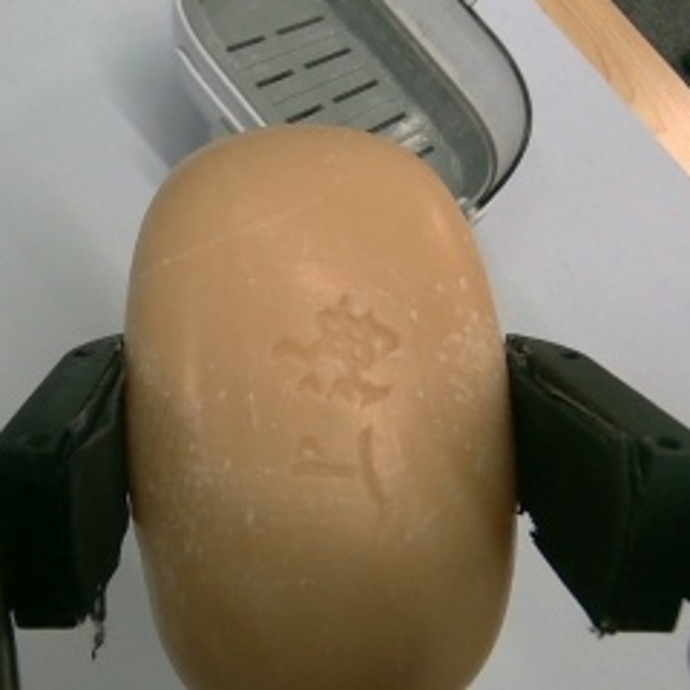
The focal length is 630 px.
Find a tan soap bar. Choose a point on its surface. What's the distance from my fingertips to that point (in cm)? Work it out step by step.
Where the fingertips would meet: pixel (315, 381), depth: about 11.2 cm
Tan soap bar: pixel (320, 432), depth: about 7.6 cm
Ahead = object depth - fingertip depth = 7.6 - 11.2 = -3.6 cm
Right of the fingertips: about -0.2 cm
Down from the fingertips: about 0.4 cm
Distance = sqrt(ahead^2 + right^2 + down^2) = sqrt((-3.6)^2 + (-0.2)^2 + 0.4^2) = 3.6 cm
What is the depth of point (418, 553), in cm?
7.5
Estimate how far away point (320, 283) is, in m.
0.080
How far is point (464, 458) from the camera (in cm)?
8.0
